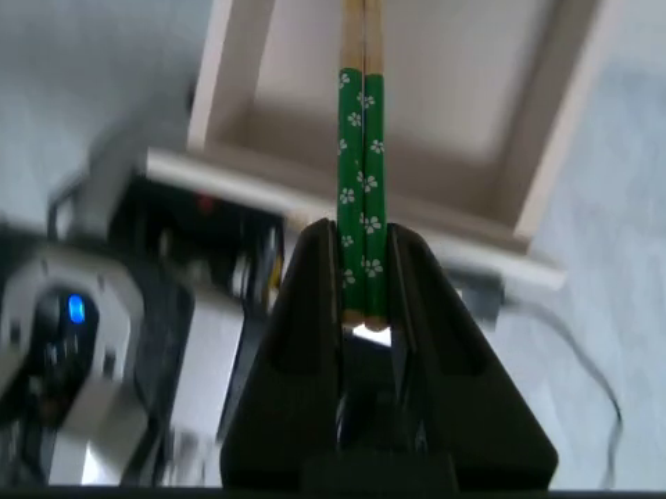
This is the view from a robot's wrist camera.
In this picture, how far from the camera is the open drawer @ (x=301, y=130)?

About 584 millimeters

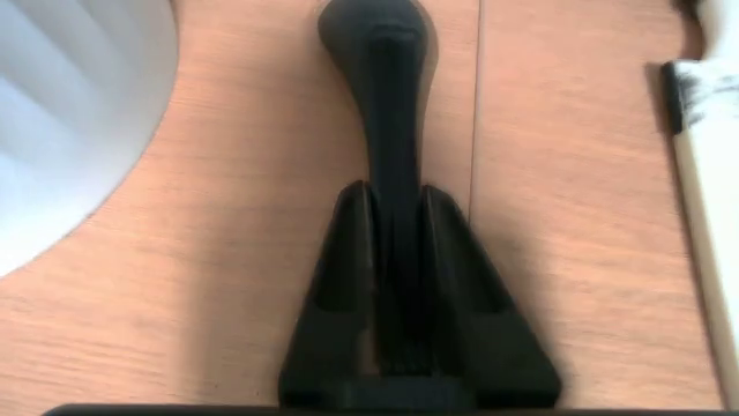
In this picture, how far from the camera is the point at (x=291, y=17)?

About 150 millimeters

